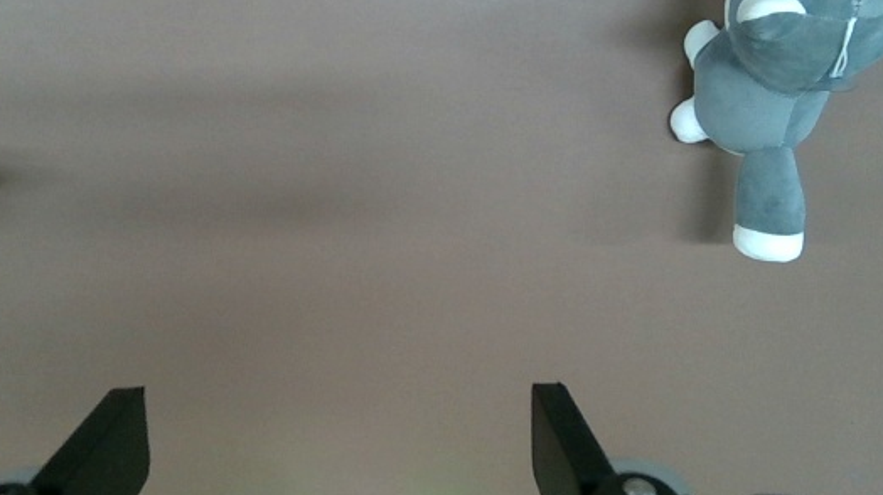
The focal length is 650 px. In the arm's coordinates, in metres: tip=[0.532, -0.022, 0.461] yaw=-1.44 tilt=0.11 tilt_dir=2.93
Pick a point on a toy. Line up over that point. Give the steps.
Toy: pixel (819, 7)
Where the gripper would land: (385, 112)
Error right in the picture: about 0.304 m
Error up in the picture: about 0.093 m
Picture right, in the arm's axes = (cos(yaw), sin(yaw)) = (cos(-1.44), sin(-1.44)) = (0.130, -0.991)
Picture up, in the arm's axes = (-sin(yaw), cos(yaw)) = (0.991, 0.130)
Move = error right * picture right + error up * picture up = 0.304 * (0.130, -0.991) + 0.093 * (0.991, 0.130) = (0.132, -0.289) m
New position = tip + move = (0.532, -0.022) + (0.132, -0.289) = (0.664, -0.311) m
Distance to move = sqrt(0.132^2 + (-0.289)^2) = 0.318 m
Lined up already (within 0.02 m)? 0.318 >= 0.02, so no
